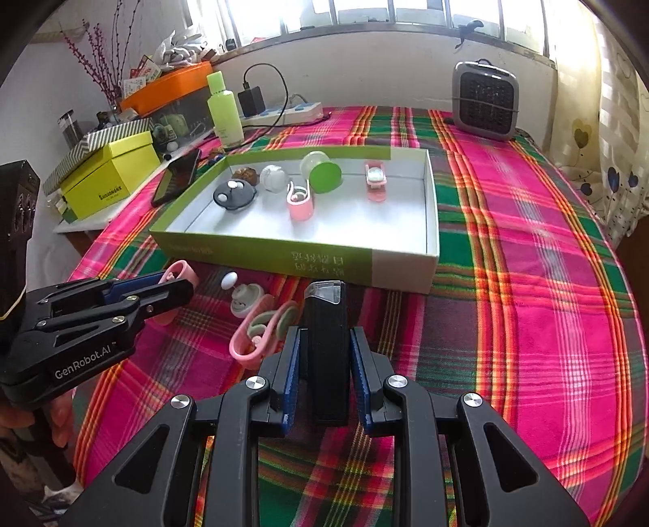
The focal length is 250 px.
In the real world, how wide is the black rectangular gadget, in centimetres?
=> 1.8 centimetres
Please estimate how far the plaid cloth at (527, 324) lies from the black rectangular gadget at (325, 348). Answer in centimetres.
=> 13.5 centimetres
